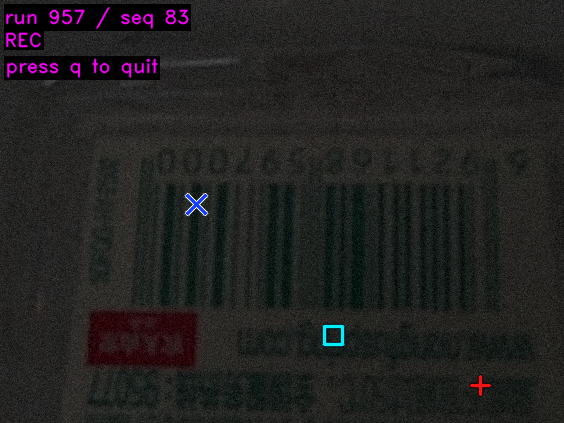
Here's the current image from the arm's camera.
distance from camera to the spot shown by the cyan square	71 mm
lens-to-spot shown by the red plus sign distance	68 mm
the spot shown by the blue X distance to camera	76 mm
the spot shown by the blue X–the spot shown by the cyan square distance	18 mm
